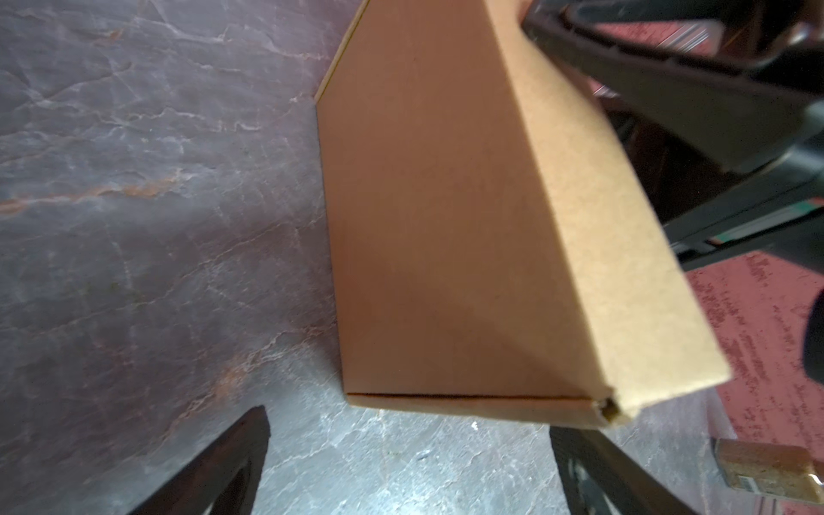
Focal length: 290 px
For the TCP to aim directly at the box at <519, 306>, the required in-plane correction is 3.2cm right and 3.9cm up.
From the look of it, the box at <519, 306> is 8.1cm from the camera.
